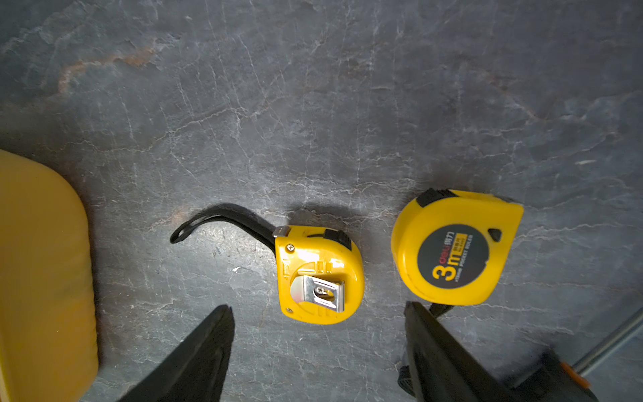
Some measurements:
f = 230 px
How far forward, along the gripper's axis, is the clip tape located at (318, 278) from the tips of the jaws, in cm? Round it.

~4 cm

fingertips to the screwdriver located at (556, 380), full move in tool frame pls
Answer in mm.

right 146 mm; down 68 mm; forward 15 mm

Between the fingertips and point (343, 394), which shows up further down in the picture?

point (343, 394)

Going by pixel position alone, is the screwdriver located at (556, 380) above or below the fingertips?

below

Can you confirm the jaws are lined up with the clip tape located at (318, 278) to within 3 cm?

yep

